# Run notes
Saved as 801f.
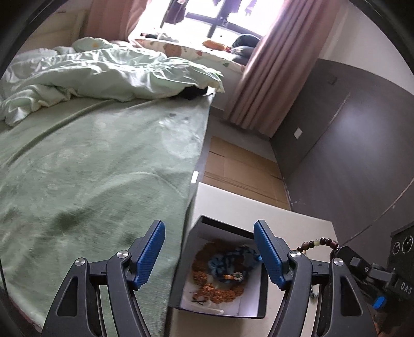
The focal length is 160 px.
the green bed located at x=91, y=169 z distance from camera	23cm
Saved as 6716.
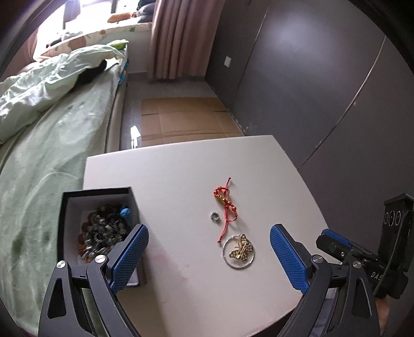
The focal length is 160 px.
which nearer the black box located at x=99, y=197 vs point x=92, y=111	the black box located at x=99, y=197
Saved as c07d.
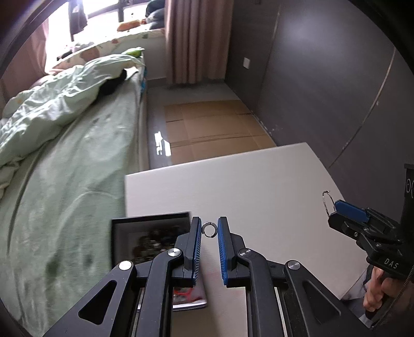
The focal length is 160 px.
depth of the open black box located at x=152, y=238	19cm
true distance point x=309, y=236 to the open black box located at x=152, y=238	25cm
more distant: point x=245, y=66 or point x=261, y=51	point x=245, y=66
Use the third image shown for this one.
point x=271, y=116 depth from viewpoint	95cm
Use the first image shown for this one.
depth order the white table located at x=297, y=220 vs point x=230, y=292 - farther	the white table located at x=297, y=220
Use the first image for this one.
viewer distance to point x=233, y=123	161cm
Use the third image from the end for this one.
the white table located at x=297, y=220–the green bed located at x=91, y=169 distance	45cm
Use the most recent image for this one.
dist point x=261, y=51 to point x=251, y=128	58cm
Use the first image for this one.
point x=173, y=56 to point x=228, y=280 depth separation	100cm
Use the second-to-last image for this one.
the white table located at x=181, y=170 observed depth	27cm
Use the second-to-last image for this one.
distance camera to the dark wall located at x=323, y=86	44cm
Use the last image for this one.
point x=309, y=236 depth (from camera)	22cm
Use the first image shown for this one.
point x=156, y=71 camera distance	51cm
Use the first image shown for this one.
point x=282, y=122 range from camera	149cm
